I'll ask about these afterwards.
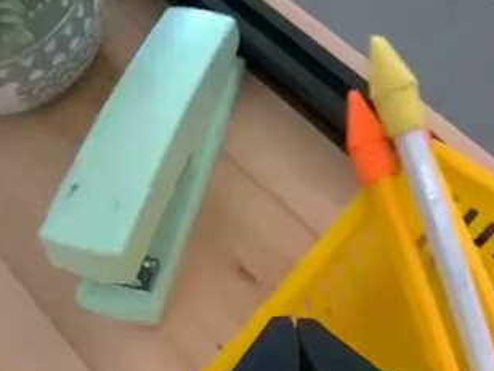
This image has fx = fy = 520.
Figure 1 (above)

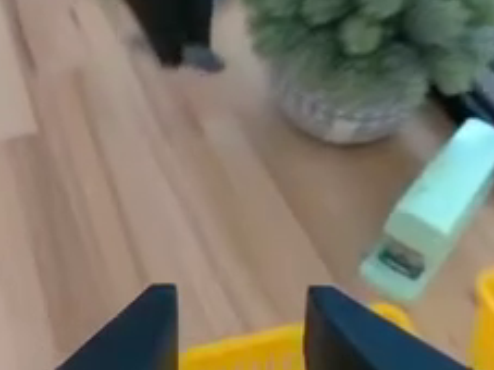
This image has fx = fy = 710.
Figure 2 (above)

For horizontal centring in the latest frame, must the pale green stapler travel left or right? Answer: Left
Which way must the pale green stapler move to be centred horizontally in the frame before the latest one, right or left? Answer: Right
